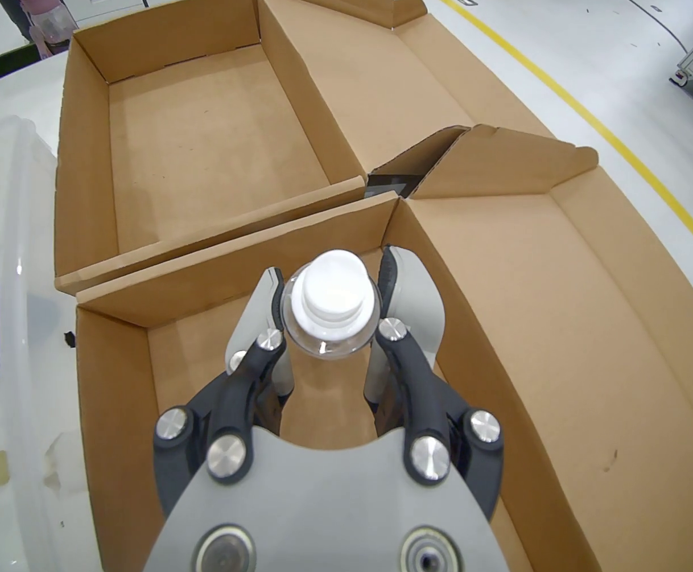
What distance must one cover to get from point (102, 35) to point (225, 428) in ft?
1.450

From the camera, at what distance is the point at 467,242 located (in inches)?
7.18

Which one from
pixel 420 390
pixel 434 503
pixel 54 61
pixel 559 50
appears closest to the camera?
pixel 434 503

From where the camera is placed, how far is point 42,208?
0.160 m

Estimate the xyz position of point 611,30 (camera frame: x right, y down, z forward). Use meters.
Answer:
(2.023, -1.920, 1.713)

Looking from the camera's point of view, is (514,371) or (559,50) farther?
(559,50)

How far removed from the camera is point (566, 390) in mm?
158

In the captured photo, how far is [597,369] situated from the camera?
17.8 centimetres

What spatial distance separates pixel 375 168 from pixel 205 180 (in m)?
0.177

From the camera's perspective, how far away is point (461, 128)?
0.157 m

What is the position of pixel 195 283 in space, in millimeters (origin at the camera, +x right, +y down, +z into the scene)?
(-103, -1, 180)

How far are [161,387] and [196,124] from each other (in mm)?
267

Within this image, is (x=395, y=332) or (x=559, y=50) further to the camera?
(x=559, y=50)

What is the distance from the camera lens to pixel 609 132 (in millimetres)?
1241

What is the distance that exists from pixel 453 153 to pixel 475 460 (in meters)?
0.165

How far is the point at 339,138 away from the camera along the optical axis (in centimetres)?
20.5

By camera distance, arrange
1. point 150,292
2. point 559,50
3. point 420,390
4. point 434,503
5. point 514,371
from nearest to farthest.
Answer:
point 434,503 → point 420,390 → point 514,371 → point 150,292 → point 559,50

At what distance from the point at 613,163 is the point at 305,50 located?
1612 mm

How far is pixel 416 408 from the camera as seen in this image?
2.72 inches

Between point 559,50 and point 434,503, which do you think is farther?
point 559,50

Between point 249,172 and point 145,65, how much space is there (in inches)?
8.86

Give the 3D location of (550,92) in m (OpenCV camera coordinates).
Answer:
(1.066, -1.004, 1.300)

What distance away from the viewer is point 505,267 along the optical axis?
18.7 cm
